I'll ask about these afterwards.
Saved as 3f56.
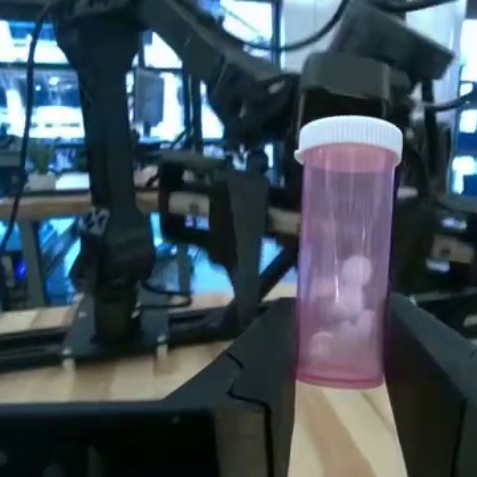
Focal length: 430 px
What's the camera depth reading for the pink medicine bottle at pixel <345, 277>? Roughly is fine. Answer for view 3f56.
approximately 99 mm
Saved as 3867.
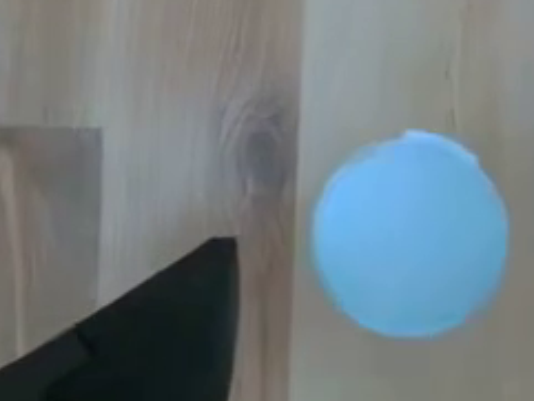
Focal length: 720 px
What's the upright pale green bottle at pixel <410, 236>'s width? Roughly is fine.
approximately 26 mm
